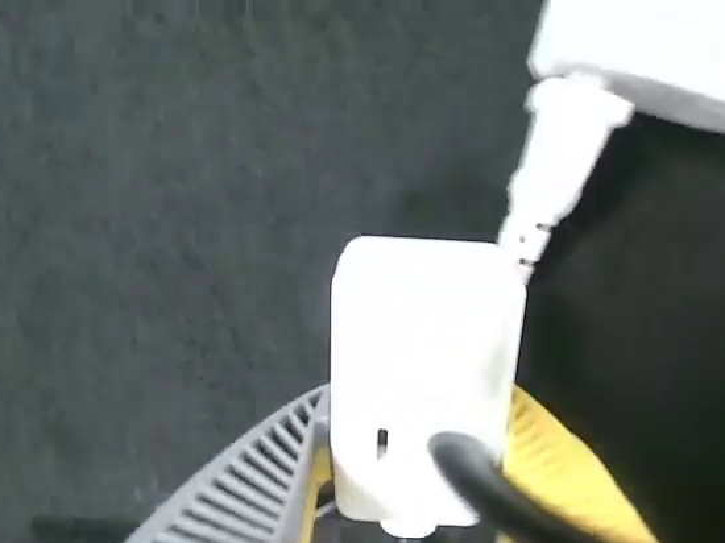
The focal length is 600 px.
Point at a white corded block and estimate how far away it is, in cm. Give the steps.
Pixel: (425, 310)
Opposite edges: (330, 384), (511, 393)
Apparent size = √((511 − 330)² + (393 − 384)²) = 181 px
Actual size ≈ 3.0 cm
Depth = focal length × actual size / apparent size = 600 × 3.0 / 181 = 9.9 cm
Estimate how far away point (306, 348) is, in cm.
11.8
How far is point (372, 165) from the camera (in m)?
0.11
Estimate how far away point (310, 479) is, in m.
0.10
